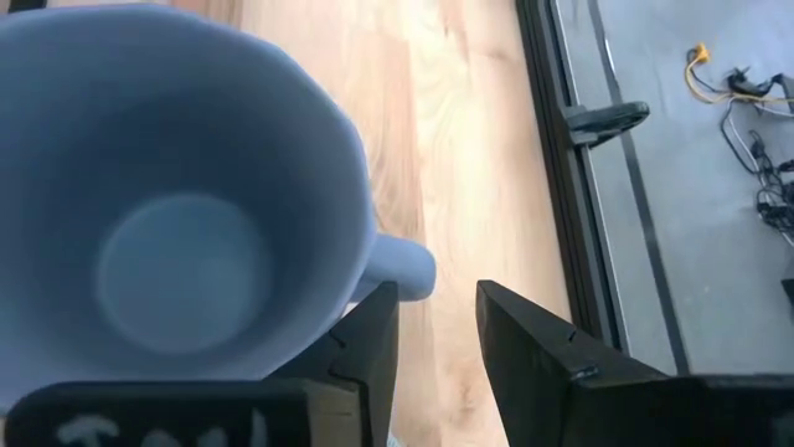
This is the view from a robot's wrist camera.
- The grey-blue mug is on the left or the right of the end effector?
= left
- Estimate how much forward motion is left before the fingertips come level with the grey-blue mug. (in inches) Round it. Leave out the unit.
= 2
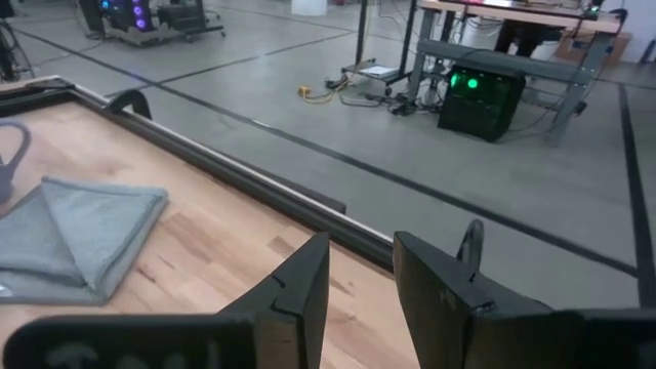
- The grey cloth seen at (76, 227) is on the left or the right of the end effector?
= left
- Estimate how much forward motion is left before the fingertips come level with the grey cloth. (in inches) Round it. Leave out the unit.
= 8
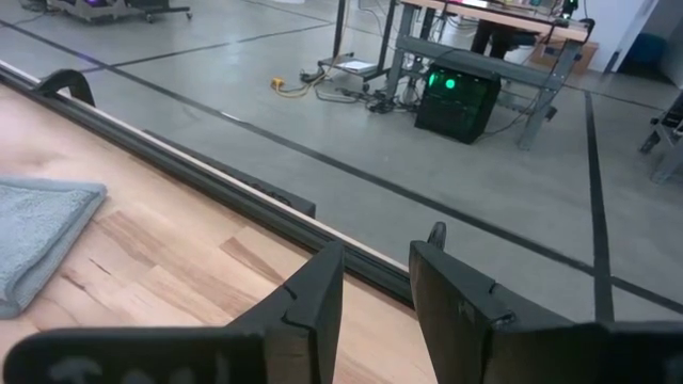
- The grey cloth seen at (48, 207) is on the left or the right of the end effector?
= left
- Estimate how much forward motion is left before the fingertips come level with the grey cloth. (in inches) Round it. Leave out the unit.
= 8
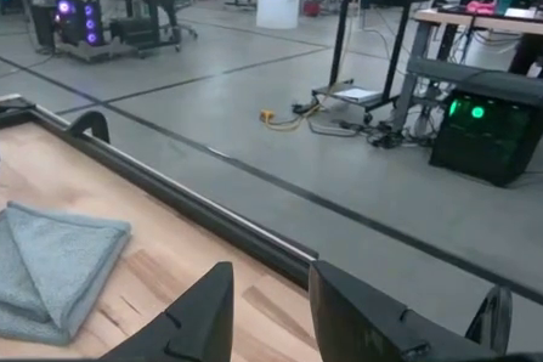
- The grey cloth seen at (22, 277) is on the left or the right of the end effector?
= left
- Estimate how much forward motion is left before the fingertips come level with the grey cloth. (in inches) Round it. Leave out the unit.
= 9
